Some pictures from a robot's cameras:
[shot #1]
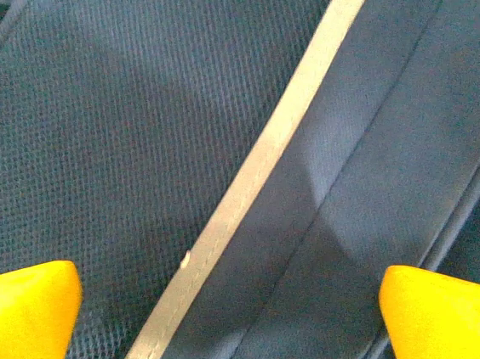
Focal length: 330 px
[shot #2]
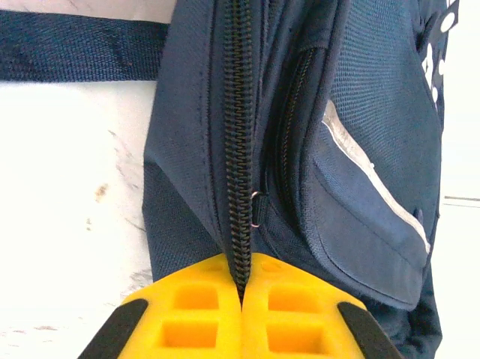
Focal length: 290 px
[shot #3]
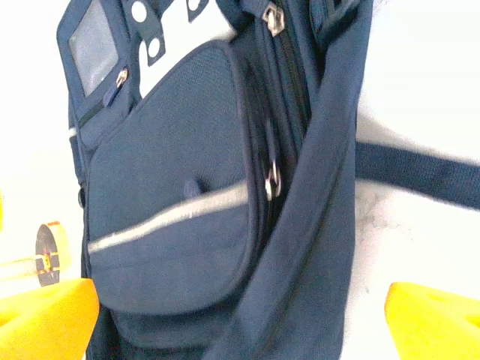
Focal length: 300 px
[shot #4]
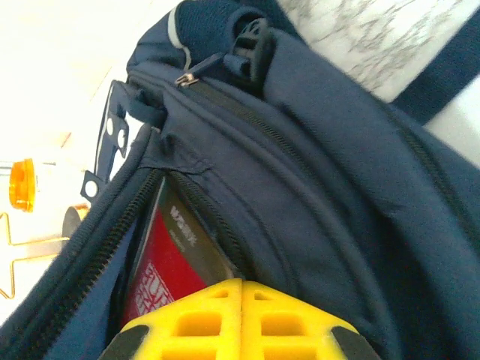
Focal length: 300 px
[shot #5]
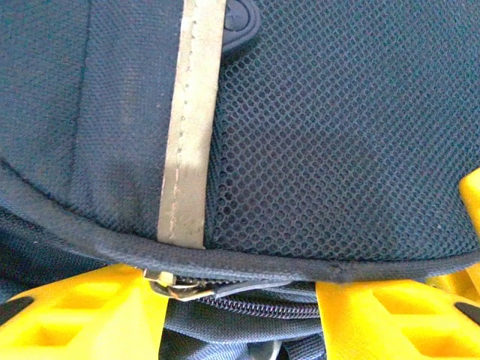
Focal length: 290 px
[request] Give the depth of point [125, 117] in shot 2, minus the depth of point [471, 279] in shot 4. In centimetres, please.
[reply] 4.8 centimetres
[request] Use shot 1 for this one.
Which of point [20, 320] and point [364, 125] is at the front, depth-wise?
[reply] point [20, 320]
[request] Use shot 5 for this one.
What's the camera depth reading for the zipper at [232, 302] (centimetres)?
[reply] 8.3 centimetres
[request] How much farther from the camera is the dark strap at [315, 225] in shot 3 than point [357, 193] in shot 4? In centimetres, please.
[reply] 3.2 centimetres
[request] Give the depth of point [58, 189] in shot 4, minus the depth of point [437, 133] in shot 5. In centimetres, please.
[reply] 43.5 centimetres
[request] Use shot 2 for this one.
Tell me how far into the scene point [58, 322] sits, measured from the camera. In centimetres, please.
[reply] 11.8 centimetres
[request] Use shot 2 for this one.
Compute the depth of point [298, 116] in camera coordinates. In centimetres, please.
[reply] 10.7 centimetres
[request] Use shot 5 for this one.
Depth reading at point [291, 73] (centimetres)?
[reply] 8.2 centimetres
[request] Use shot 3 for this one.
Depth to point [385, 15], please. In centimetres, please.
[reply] 17.7 centimetres
